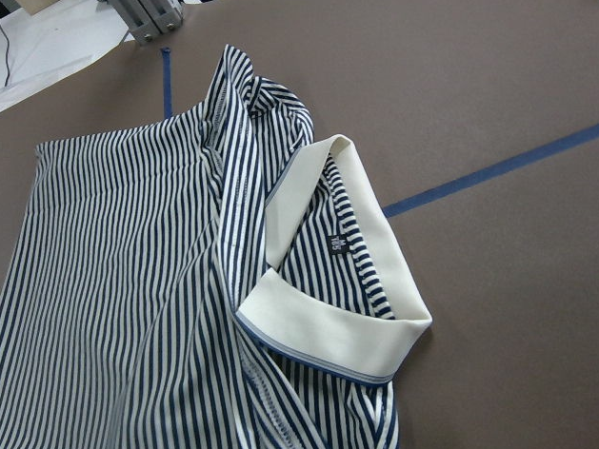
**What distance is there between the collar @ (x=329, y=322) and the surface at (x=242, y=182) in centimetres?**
13.4 centimeters.

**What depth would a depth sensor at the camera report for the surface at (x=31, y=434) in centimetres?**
32.1 centimeters.

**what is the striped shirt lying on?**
It is lying on a brown surface marked with blue lines.

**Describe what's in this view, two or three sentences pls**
A navy and white striped garment with a white collar lies loosely folded on a brown surface. Blue lines run across the surface. Some grey metal hardware and a white area are visible at the top left.

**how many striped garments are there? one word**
One

